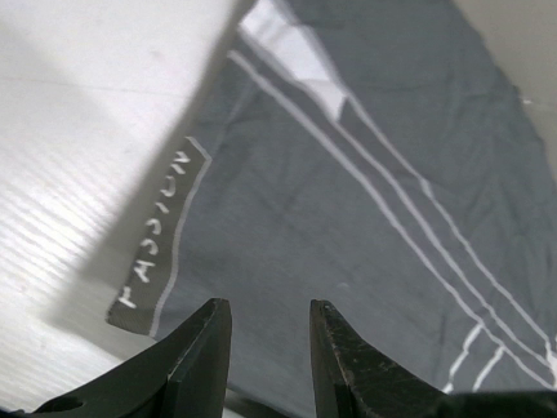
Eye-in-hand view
depth of the spot at pixel column 410, row 378
(Unit: meters) 0.083 metres
The spot at pixel column 290, row 403 to the spot at pixel column 68, row 252, how far? (Unit: meters) 0.157 metres
What's the camera depth reading for the spot at pixel column 290, row 403? (Unit: meters) 0.294 metres
Which is the more distant of the spot at pixel column 507, row 120 and the spot at pixel column 68, row 252? the spot at pixel column 507, row 120
Is it the spot at pixel column 243, row 53 or the spot at pixel column 533, row 310 that's farther from the camera? the spot at pixel column 533, row 310
